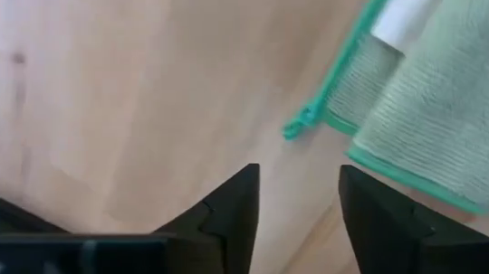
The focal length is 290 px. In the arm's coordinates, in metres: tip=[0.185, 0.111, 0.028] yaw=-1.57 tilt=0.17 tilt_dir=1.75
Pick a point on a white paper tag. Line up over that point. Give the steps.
White paper tag: pixel (412, 4)
Where the gripper would land: (313, 134)
Error right in the picture ≈ 0.038 m
Error up in the picture ≈ 0.061 m
Picture right, in the arm's axes = (cos(yaw), sin(yaw)) = (cos(-1.57), sin(-1.57)) = (0.001, -1.000)
Picture up, in the arm's axes = (-sin(yaw), cos(yaw)) = (1.000, 0.001)
Move = error right · picture right + error up · picture up = 0.038 · (0.001, -1.000) + 0.061 · (1.000, 0.001) = (0.061, -0.038) m
New position = tip + move = (0.185, 0.111) + (0.061, -0.038) = (0.246, 0.073) m
Distance to move = √(0.061² + (-0.038)²) = 0.072 m
Lined up before the move (within 0.02 m)? 0.072 ≥ 0.02, so no
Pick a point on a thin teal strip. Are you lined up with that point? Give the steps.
Thin teal strip: pixel (309, 117)
Where the gripper would land: (313, 134)
Error right in the picture ≈ -0.003 m
Error up in the picture ≈ 0.010 m
Picture right, in the arm's axes = (cos(yaw), sin(yaw)) = (cos(-1.57), sin(-1.57)) = (0.001, -1.000)
Picture up, in the arm's axes = (-sin(yaw), cos(yaw)) = (1.000, 0.001)
Move = error right · picture right + error up · picture up = -0.003 · (0.001, -1.000) + 0.010 · (1.000, 0.001) = (0.010, 0.003) m
New position = tip + move = (0.185, 0.111) + (0.010, 0.003) = (0.195, 0.114) m
Distance to move = √(0.010² + 0.003²) = 0.010 m
Lined up (within 0.02 m)? 0.010 < 0.02, so yes
